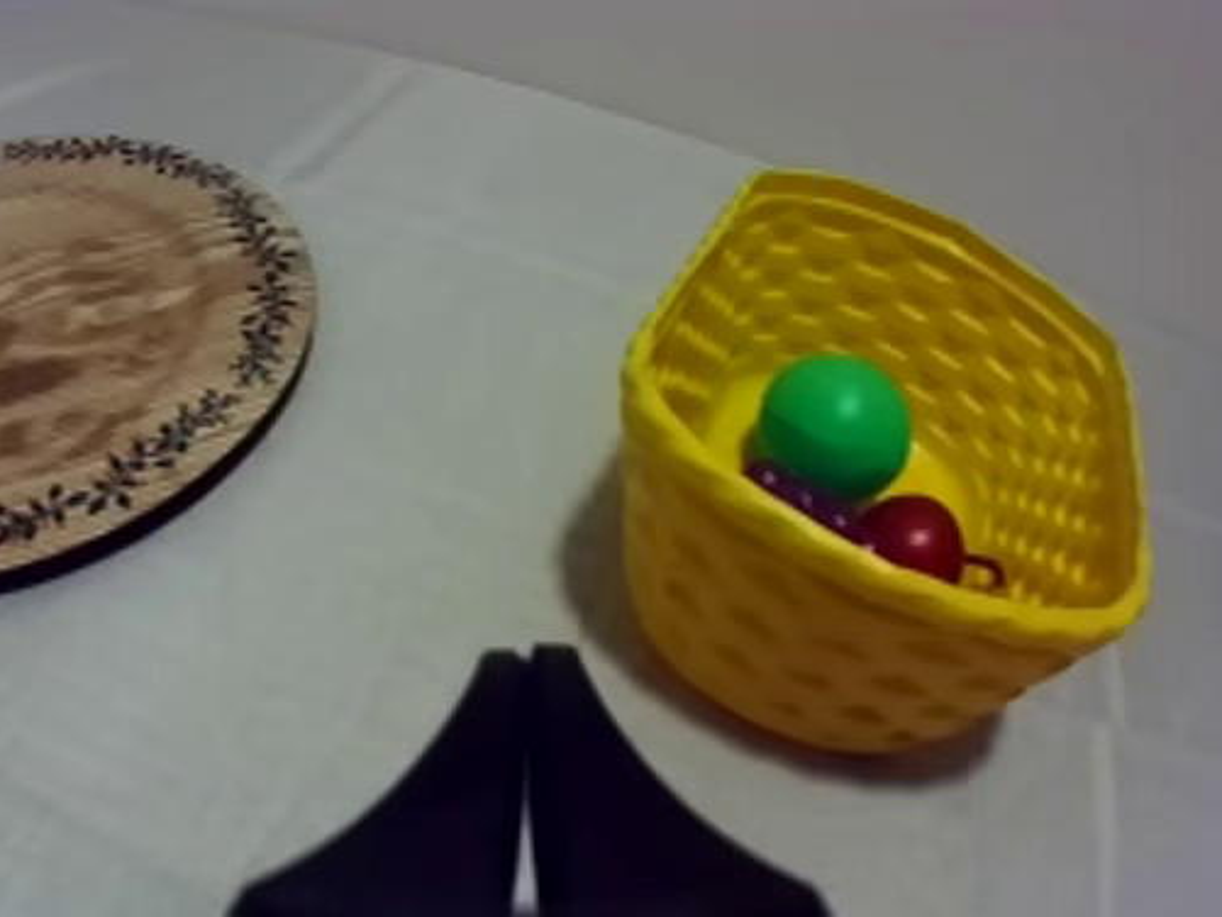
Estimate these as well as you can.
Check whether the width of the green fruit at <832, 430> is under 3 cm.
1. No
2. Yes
1. No
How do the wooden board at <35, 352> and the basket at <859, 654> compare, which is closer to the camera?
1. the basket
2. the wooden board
1. the basket
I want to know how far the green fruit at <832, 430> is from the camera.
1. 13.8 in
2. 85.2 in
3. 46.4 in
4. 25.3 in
1. 13.8 in
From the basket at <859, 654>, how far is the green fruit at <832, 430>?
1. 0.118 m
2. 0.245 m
1. 0.118 m
